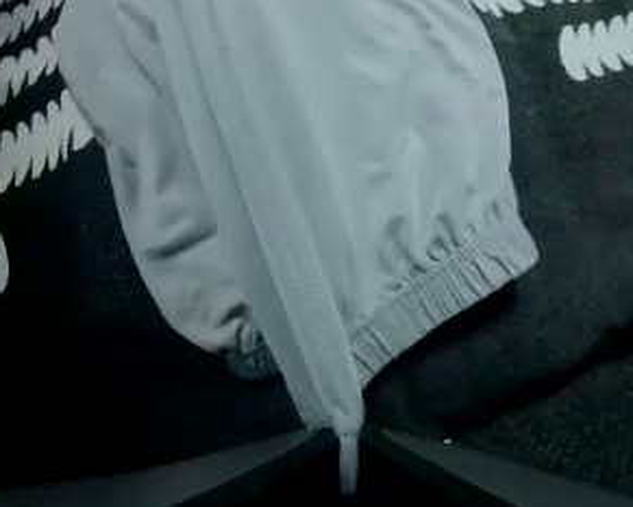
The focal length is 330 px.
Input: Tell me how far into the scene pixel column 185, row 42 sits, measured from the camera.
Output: 13.6 cm
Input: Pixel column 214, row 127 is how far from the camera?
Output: 13.3 cm
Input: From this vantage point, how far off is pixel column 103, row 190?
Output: 16.9 cm
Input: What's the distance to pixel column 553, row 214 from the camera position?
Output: 17.1 cm
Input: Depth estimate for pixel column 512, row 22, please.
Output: 17.9 cm
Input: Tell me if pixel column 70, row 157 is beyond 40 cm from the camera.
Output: no
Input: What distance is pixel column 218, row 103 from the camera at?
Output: 13.1 cm
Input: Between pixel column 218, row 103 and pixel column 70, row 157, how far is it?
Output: 11.3 cm
